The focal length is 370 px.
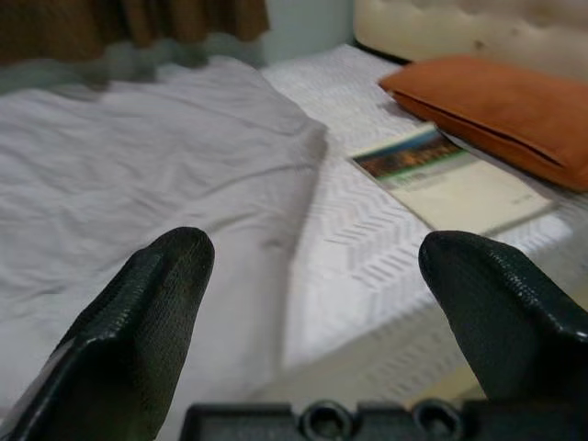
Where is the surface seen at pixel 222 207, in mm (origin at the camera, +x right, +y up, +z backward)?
(-93, 13, -486)

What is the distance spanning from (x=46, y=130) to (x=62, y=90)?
0.199 meters

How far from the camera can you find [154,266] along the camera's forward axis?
73mm

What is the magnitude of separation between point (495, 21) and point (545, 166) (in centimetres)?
44.0

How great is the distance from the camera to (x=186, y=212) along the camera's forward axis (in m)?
0.495

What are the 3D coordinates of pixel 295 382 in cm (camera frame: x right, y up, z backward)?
(0.1, -17.4, -39.4)

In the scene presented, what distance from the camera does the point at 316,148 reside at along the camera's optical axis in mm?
667

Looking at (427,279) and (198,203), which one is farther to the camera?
(198,203)

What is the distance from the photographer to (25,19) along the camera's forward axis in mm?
873

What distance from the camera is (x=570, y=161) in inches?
19.82

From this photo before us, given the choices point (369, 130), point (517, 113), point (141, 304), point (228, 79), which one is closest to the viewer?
point (141, 304)

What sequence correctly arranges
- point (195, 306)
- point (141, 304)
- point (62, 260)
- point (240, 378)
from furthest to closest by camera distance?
point (62, 260)
point (240, 378)
point (195, 306)
point (141, 304)

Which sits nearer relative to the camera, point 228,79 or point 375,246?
point 375,246

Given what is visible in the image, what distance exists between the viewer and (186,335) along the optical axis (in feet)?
0.278

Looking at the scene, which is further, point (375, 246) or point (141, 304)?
point (375, 246)

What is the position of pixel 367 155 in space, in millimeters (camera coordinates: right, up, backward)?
(133, 113, -688)

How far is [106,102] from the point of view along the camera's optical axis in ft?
2.978

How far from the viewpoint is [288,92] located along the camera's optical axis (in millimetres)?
977

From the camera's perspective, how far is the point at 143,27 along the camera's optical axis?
90.9 centimetres

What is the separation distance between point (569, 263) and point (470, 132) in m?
0.259

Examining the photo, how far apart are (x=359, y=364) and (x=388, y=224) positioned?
197 mm

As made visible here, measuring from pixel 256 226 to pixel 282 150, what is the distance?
20.7 centimetres

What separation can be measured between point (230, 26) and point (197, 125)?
1.260ft
